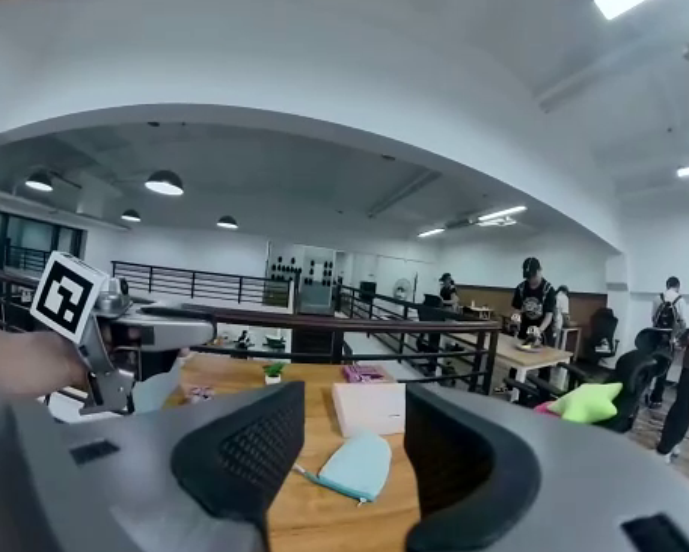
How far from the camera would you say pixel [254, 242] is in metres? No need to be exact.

about 6.3 meters

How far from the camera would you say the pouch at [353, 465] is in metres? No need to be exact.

about 0.5 meters

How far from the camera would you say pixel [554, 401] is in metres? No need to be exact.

about 0.8 meters

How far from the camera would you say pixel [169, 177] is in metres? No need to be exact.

about 2.3 meters

